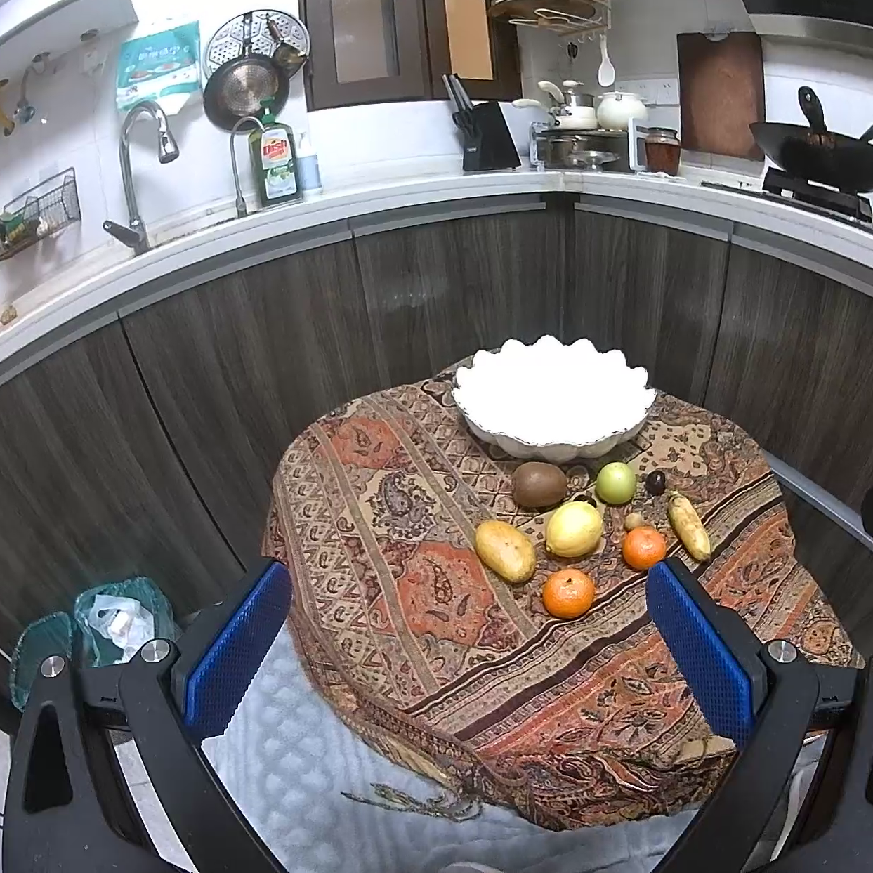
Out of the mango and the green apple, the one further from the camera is the green apple.
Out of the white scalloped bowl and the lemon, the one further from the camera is the white scalloped bowl.
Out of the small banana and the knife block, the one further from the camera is the knife block.
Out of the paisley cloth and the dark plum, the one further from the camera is the dark plum.
